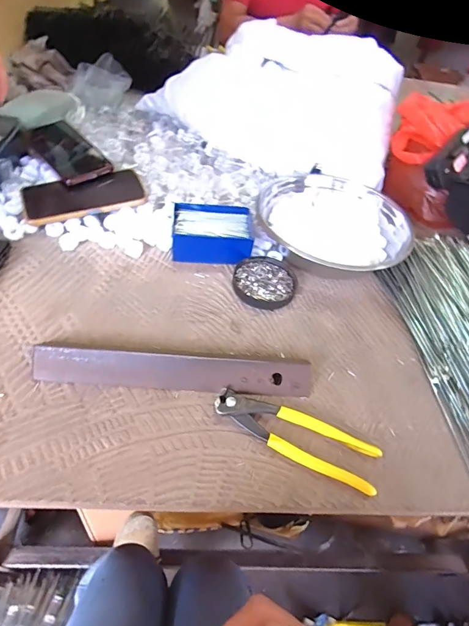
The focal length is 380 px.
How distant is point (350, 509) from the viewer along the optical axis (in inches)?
13.49

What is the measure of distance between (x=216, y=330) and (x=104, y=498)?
20.9 cm

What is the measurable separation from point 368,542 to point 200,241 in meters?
0.97

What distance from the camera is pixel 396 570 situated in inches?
37.70

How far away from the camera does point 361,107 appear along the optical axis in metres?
0.66

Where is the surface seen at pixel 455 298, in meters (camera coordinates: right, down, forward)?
(0.298, -0.020, 0.506)

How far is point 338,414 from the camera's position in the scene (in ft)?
1.31

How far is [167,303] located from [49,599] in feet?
2.30

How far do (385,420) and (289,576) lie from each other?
0.78 m

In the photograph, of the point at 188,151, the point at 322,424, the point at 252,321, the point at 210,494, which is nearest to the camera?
the point at 210,494

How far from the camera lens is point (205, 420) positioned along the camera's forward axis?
374mm

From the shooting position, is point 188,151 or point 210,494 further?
point 188,151

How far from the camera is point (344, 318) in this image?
493mm

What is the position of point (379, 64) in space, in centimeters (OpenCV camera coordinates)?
(25.3, -43.4, 65.7)

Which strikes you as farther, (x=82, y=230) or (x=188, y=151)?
(x=188, y=151)

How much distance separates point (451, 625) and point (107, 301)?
3.833ft

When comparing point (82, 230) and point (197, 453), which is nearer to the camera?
point (197, 453)

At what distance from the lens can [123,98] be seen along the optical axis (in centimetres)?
81.1

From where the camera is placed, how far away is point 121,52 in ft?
2.79

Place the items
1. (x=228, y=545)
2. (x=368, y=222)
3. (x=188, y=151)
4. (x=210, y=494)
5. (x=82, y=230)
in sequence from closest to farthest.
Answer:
(x=210, y=494) → (x=82, y=230) → (x=368, y=222) → (x=188, y=151) → (x=228, y=545)

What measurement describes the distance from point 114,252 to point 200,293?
5.55 inches

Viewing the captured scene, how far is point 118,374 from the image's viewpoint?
38.8 cm

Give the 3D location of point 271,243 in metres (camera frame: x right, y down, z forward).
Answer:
(0.055, -0.104, 0.561)
